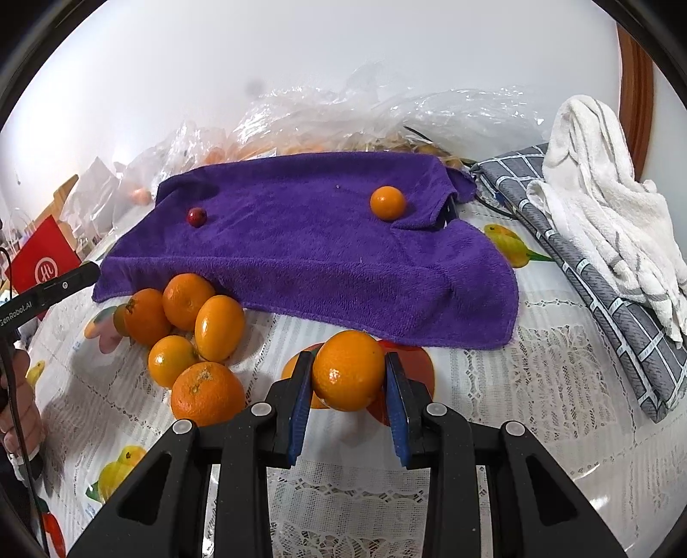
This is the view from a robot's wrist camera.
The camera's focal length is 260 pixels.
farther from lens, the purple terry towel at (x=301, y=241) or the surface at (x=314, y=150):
surface at (x=314, y=150)
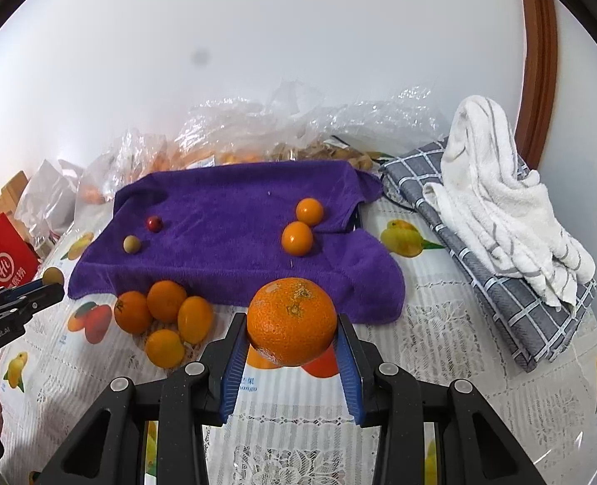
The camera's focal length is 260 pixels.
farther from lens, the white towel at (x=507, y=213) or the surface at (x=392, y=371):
white towel at (x=507, y=213)
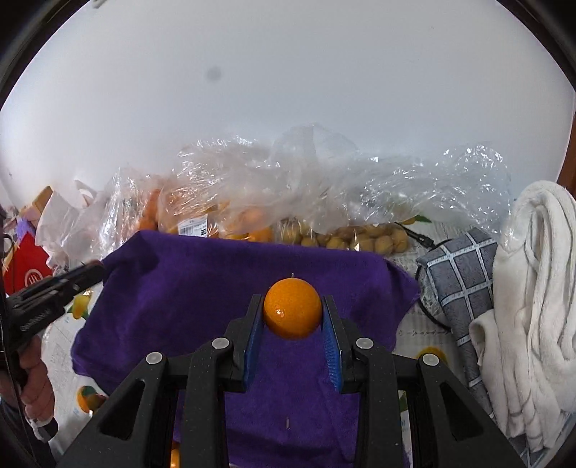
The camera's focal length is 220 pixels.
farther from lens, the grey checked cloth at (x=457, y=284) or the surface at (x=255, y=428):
grey checked cloth at (x=457, y=284)
